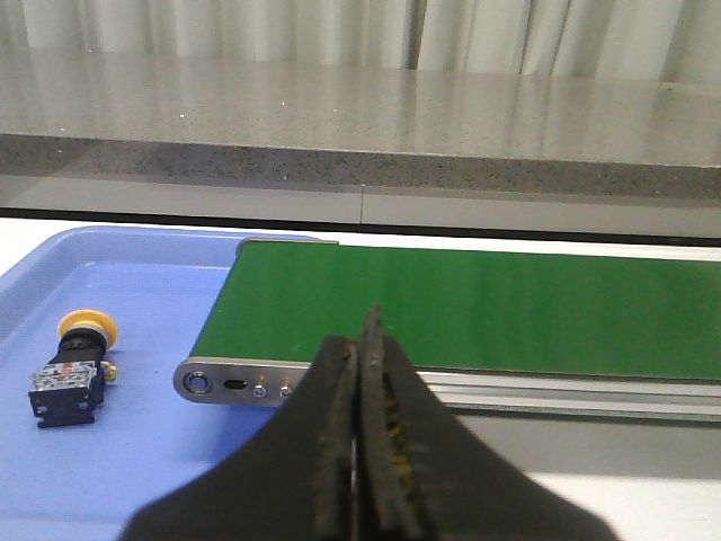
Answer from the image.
Out of the green conveyor belt seen at [474, 310] and the spot at pixel [115, 210], the one further from the camera is the spot at pixel [115, 210].
Looking through the camera, the button seen at [77, 367] is about 341 mm away.
Of the spot at pixel [186, 355] and the blue tray seen at [135, 451], the camera is closer to the blue tray seen at [135, 451].
From where the picture was taken, the spot at pixel [380, 173] is about 595 mm away.
The picture puts the spot at pixel [32, 440] at a depth of 328 mm.
